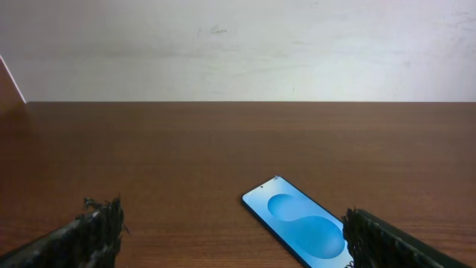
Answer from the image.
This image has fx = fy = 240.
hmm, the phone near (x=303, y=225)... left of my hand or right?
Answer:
Right.
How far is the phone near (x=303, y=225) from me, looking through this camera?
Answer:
29.1cm.
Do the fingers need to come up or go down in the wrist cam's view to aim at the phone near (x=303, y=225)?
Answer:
Down.
